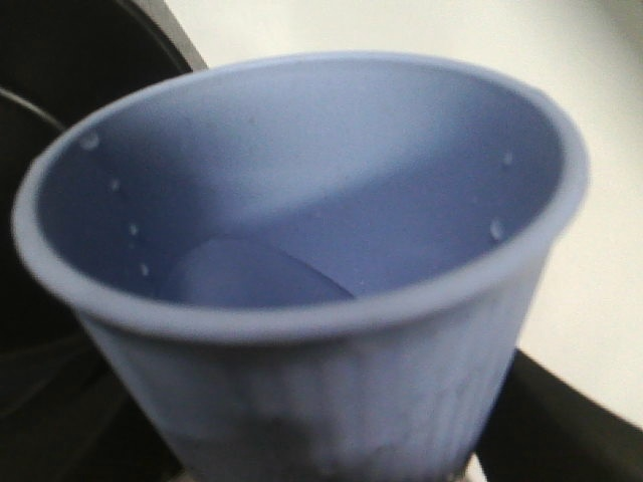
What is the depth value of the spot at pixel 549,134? 7.7 cm
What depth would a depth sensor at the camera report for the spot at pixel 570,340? 33.9 cm
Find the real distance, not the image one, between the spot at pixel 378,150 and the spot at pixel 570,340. 29.2 cm
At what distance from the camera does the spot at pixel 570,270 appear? 32.6 cm
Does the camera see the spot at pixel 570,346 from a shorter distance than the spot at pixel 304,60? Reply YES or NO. NO
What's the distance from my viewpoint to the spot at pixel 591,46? 29.9 cm
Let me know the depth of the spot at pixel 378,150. 11.2 cm
